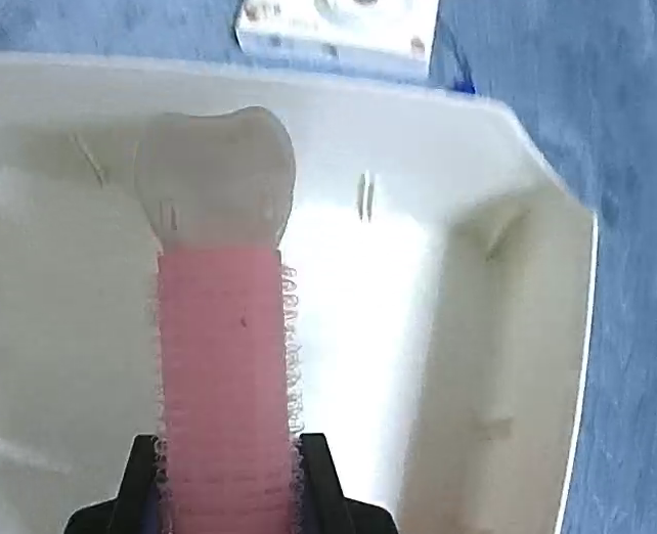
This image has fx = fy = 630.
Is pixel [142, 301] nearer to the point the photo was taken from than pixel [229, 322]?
No.

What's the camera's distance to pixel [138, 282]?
25.0 cm.

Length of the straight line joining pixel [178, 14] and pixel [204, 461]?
25.9 cm.

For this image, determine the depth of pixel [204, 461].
9.5 cm.

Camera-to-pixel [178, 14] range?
29.4 cm.

